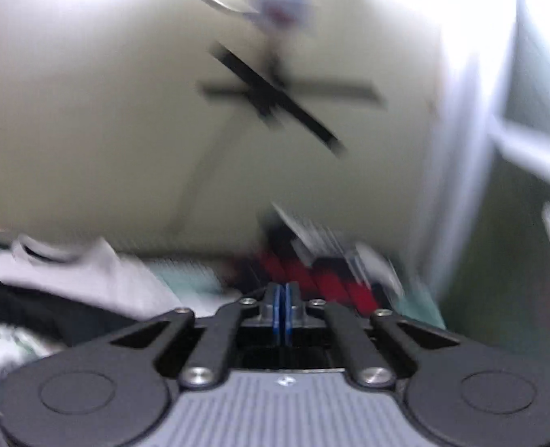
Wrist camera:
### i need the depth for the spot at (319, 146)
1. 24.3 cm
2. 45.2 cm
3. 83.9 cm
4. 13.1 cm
2

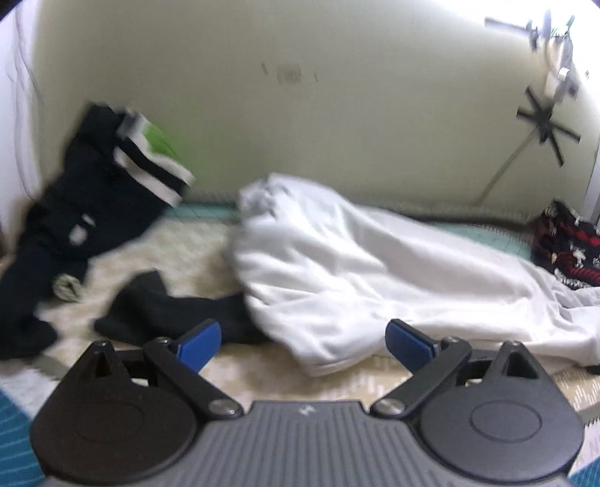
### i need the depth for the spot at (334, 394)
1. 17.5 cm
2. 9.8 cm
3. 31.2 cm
1

